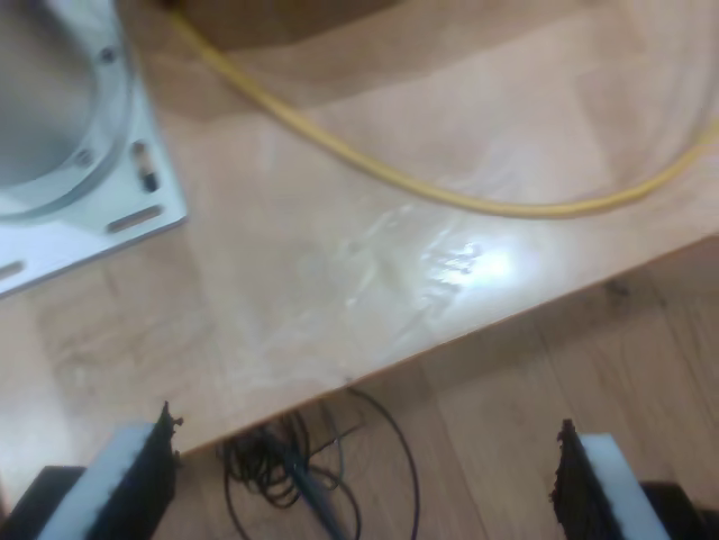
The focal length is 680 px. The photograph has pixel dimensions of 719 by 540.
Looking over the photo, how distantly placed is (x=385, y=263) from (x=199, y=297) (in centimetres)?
9.5

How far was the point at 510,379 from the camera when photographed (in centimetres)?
109.6

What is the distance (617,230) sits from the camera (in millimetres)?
344

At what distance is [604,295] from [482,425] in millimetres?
289

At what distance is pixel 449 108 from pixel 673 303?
2.908 ft

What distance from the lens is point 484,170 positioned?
1.154ft

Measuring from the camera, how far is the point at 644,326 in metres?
1.104

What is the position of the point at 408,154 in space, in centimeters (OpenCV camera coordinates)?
(2.1, -5.8, 35.4)

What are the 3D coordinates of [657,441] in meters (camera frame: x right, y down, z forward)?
(0.454, 0.273, 1.081)

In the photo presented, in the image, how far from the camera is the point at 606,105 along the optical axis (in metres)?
0.355

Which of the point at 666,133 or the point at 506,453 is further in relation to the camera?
the point at 506,453

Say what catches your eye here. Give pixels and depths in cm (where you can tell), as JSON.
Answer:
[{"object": "cable", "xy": [372, 169]}, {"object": "white base plate", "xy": [101, 214], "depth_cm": 34.7}]

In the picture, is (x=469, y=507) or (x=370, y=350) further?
(x=469, y=507)

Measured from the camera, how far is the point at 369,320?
34.1 centimetres

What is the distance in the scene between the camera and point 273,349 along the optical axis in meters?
0.340

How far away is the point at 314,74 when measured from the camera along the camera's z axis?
1.180 feet

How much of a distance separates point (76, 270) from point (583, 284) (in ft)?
0.831

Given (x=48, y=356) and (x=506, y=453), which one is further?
(x=506, y=453)
